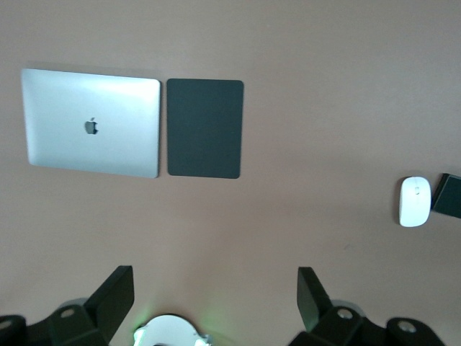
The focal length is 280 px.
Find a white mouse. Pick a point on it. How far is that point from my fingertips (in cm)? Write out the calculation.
Where the fingertips would meet: pixel (215, 281), depth ≈ 16.4 cm
White mouse: pixel (415, 191), depth ≈ 57.9 cm
Ahead = object depth - fingertip depth = 57.9 - 16.4 = 41.5 cm
Right of the fingertips ≈ 39.2 cm
Down from the fingertips ≈ -3.0 cm
Straight-line distance = sqrt(ahead^2 + right^2 + down^2) = sqrt(41.5^2 + 39.2^2 + (-3.0)^2) = 57.2 cm
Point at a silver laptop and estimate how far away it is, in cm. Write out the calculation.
Location: (94, 122)
Opposite edges: (25, 117), (159, 129)
Apparent size = sqrt((159 - 25)^2 + (129 - 117)^2) = 135 px
Physical size ≈ 30.7 cm
Distance from the camera = focal length * physical size / apparent size = 280 * 30.7 / 135 = 63.7 cm
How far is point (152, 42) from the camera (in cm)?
56.9
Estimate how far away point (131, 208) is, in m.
0.654
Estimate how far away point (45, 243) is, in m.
0.690
